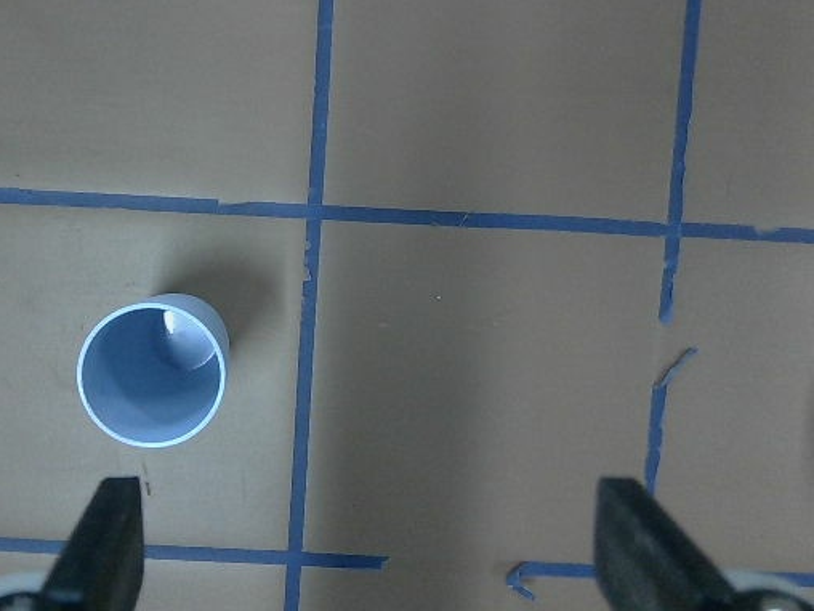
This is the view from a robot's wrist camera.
Prompt: gripper to the cup at (153, 358): go left or go right?
Response: left

Prompt: How far should I advance the hand so its fingertips are level with the cup at (153, 358)?
Response: approx. 33.4 centimetres

